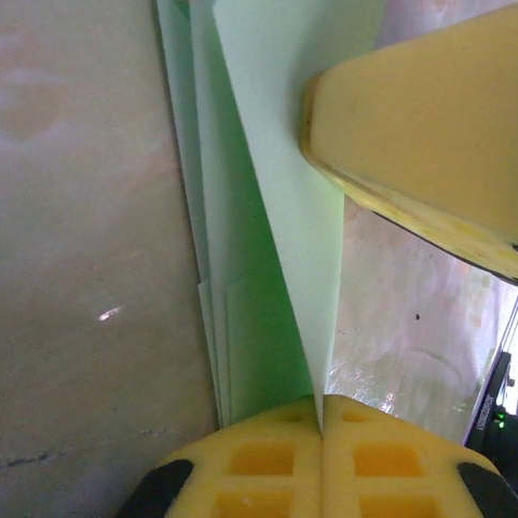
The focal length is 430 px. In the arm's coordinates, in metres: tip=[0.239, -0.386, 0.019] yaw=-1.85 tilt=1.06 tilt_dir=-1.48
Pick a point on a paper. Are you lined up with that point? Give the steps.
Paper: at (277, 42)
Spot straight below the gripper: (313, 388)
Error right in the image ≈ -0.015 m
Error up in the image ≈ 0.068 m
Image right, in the arm's axes = (cos(yaw), sin(yaw)) = (cos(-1.85), sin(-1.85)) = (-0.276, -0.961)
Image up, in the arm's axes = (-sin(yaw), cos(yaw)) = (0.961, -0.276)
Move = error right · image right + error up · image up = -0.015 · (-0.276, -0.961) + 0.068 · (0.961, -0.276) = (0.069, -0.004) m
Goal = tip + move = (0.239, -0.386) + (0.069, -0.004) = (0.308, -0.390) m
Distance to move = √(0.069² + (-0.004)²) = 0.069 m
Lined up (within 0.02 m)? 0.069 ≥ 0.02, so no
